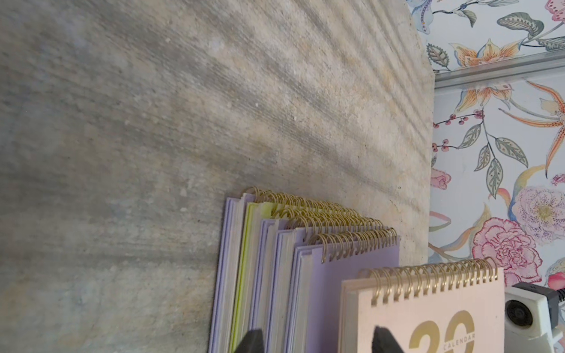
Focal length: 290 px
Q: Pixel [430, 129] and pixel [130, 45]: distance, in m?
A: Taking depth into account, pixel [430, 129] and pixel [130, 45] are 0.666 meters apart.
Q: Can you estimate how far pixel [208, 92] is from pixel [37, 118], in m?
A: Going straight from pixel [37, 118] to pixel [208, 92] covers 0.082 meters.
Q: Give me the range from the camera to pixel [519, 61]. Measure in m.
A: Pixel [519, 61] sits 0.624 meters from the camera.
Q: ok so pixel [430, 129] and pixel [37, 118], which one is further away from the camera in this shot
A: Of pixel [430, 129] and pixel [37, 118], the one farther from the camera is pixel [430, 129].
Q: Estimate the distance between the camera and pixel [208, 92]. Measure in m.
A: The distance between the camera and pixel [208, 92] comes out to 0.186 meters.
Q: Which one is deeper in the image, pixel [494, 85] or pixel [130, 45]?
A: From the camera's viewpoint, the farther of pixel [130, 45] and pixel [494, 85] is pixel [494, 85].
Q: Are the camera and pixel [507, 90] more than 1 meter apart? (yes/no)
A: No.
